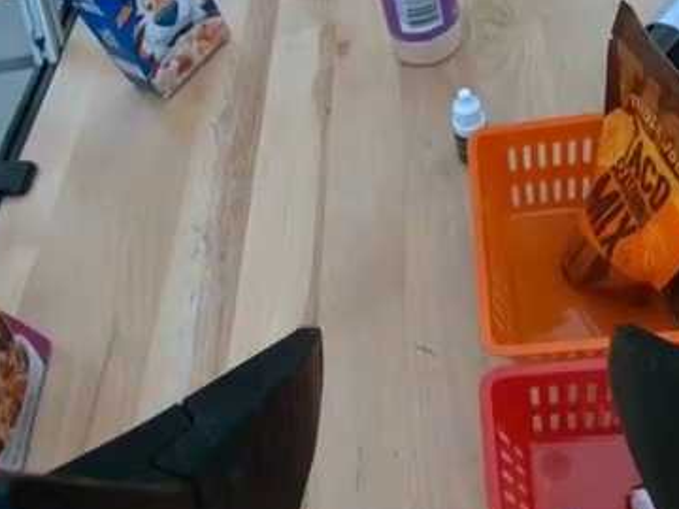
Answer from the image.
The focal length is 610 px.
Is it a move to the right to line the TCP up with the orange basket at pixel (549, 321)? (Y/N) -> Y
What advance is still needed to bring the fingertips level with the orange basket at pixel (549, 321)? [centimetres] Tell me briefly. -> Close to 16.2 centimeters.
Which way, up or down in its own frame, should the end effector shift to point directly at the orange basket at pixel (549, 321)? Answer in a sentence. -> It's down in the gripper's frame.
